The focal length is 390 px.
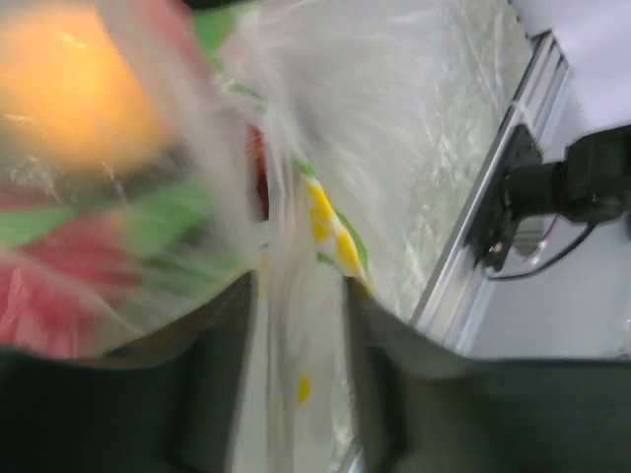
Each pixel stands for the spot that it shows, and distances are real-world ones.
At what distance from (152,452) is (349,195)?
0.946ft

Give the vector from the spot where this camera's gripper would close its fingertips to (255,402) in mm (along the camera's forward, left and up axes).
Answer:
(130, 36, -101)

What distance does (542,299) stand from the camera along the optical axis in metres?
0.527

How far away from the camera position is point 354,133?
1.126ft

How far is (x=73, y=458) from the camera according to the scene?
0.045 m

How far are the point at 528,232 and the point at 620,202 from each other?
0.467 feet

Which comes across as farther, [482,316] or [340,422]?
[482,316]

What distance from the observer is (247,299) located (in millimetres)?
130

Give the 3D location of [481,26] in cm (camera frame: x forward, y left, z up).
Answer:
(47.0, -20.6, 26.2)

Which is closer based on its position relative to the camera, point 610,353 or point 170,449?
point 170,449

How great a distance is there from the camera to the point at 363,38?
0.354 meters

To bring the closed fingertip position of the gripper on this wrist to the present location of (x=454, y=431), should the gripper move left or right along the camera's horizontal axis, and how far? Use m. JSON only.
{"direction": "right", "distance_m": 0.021}

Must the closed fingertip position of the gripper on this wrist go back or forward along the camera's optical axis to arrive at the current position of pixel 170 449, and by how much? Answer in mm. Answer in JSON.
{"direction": "back", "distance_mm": 80}

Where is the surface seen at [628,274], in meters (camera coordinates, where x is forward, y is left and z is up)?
(0.728, -0.600, -0.068)

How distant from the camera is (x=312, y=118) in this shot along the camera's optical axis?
317 mm

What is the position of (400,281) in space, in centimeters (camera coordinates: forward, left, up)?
(37.0, -8.3, -4.1)

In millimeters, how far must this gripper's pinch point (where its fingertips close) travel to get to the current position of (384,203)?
229

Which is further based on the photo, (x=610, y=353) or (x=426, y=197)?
(x=610, y=353)

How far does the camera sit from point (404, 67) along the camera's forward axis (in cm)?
38.5

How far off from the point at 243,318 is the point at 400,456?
0.070 m

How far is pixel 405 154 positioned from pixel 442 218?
0.082m

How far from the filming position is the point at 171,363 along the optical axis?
0.066m

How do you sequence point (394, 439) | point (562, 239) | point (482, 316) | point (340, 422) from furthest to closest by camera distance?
point (562, 239) > point (482, 316) > point (340, 422) > point (394, 439)

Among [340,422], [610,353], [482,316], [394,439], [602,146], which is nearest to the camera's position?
[394,439]

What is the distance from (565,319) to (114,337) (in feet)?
1.988

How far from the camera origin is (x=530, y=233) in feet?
1.650

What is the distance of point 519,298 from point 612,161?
0.657ft
